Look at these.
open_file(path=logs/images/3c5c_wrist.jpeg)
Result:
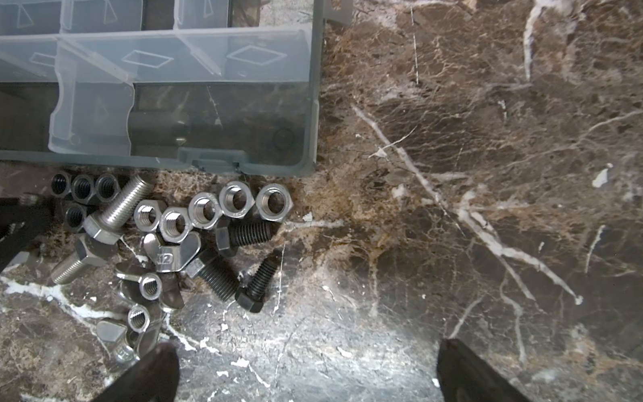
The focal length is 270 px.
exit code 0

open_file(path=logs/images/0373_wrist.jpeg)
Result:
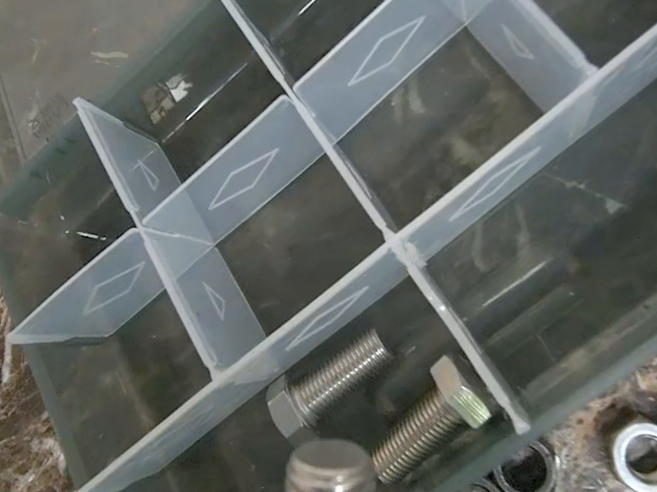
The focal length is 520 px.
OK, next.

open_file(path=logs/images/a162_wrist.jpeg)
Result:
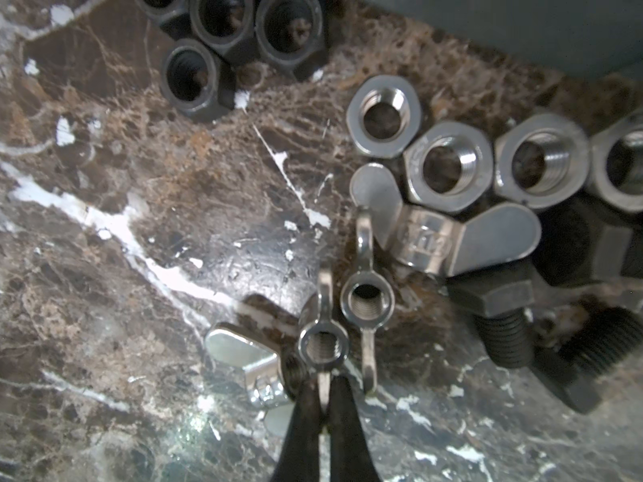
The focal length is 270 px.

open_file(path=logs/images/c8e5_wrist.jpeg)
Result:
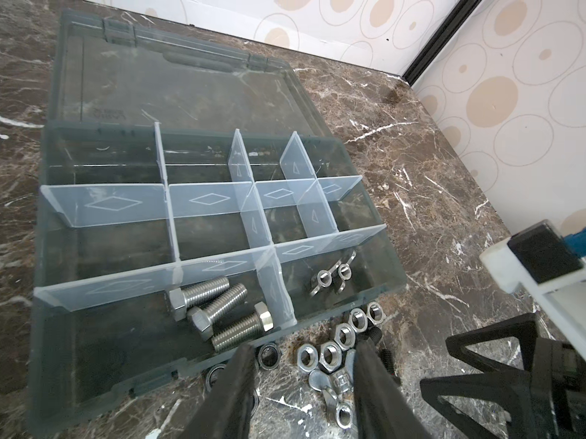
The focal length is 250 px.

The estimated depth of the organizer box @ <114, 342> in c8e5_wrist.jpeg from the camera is 7.5 inches.
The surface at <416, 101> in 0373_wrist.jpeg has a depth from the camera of 8.7 inches.
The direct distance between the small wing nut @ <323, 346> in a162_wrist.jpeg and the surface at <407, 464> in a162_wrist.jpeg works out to 2.6 inches.
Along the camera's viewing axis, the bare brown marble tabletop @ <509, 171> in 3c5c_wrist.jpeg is 6.7 inches out.
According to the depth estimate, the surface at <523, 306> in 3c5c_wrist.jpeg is 6.6 inches from the camera.
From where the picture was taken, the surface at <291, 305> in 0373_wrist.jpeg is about 8.9 inches away.
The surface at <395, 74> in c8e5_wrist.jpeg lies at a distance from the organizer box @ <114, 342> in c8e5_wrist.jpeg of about 32.3 inches.
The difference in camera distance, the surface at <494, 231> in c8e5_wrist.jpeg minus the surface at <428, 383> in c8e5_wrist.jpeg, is 11.4 inches.
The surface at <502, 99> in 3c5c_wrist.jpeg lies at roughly 6.8 inches from the camera.
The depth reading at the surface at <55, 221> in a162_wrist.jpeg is 4.6 inches.
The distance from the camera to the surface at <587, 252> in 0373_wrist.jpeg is 7.5 inches.
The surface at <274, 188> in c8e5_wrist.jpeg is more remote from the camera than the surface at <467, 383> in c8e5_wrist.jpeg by 3.6 inches.
